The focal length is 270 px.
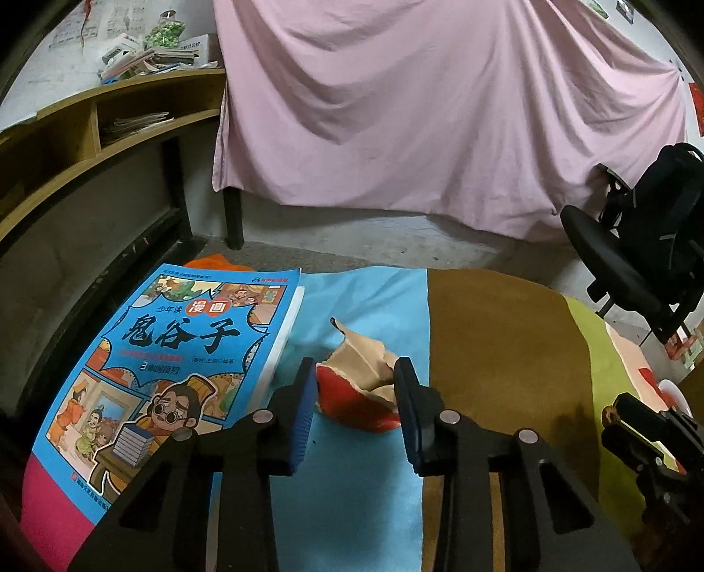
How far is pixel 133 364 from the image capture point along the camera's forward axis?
12.0cm

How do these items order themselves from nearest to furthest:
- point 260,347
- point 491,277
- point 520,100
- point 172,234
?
point 260,347 < point 491,277 < point 520,100 < point 172,234

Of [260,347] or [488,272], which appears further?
[488,272]

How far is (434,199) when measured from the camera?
0.85 meters

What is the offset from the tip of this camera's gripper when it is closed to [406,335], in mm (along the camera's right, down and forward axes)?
(34, -10, 40)

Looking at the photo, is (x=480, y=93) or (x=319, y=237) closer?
(x=480, y=93)

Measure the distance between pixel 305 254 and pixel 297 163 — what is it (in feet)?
1.30

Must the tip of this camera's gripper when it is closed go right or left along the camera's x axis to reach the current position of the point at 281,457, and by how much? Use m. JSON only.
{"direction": "left", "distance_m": 0.019}

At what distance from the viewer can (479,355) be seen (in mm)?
159

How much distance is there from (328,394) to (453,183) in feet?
2.85

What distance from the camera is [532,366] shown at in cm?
15.5

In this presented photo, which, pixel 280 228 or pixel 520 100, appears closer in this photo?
pixel 520 100

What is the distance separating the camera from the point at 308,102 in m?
0.63

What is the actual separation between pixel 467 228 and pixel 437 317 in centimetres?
85.6

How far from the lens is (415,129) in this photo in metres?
0.69

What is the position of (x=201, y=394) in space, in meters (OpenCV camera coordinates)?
(-0.076, 0.048, 0.113)

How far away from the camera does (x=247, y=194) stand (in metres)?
0.91

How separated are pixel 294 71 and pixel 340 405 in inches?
32.50

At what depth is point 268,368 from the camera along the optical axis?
0.14 metres

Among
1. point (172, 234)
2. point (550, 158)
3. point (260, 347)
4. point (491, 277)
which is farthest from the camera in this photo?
point (172, 234)

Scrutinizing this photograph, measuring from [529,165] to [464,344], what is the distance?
0.87 m

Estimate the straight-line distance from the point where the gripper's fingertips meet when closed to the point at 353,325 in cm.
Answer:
4.6

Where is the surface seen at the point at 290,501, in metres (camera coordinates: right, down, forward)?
(-0.028, 0.091, 0.093)

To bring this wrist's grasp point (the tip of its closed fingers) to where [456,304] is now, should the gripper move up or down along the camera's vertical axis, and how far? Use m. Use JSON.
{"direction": "up", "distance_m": 0.029}

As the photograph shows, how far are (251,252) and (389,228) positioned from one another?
0.56 metres

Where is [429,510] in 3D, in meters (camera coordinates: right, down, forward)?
(0.033, 0.094, 0.088)

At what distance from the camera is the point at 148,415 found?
0.10 meters
